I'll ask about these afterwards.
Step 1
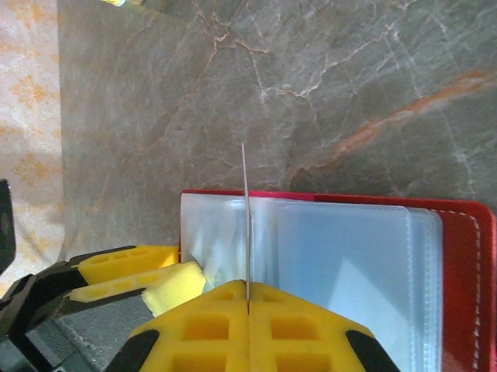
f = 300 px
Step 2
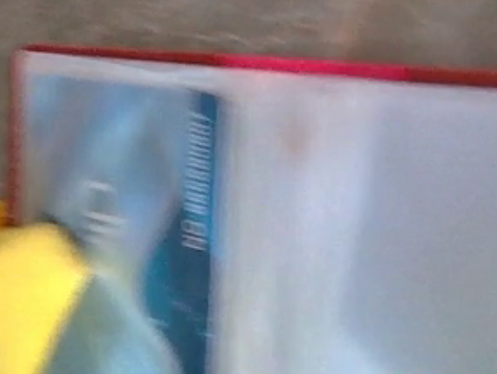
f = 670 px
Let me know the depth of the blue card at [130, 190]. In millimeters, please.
About 140 mm
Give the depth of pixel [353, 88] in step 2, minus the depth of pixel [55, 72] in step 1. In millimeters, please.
-456 mm
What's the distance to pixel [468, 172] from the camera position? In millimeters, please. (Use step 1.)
About 87 mm
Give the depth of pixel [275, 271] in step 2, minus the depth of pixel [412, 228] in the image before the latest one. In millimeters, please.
39 mm
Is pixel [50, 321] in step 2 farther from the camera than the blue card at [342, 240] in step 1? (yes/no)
Yes
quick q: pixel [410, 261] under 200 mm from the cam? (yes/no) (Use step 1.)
Yes
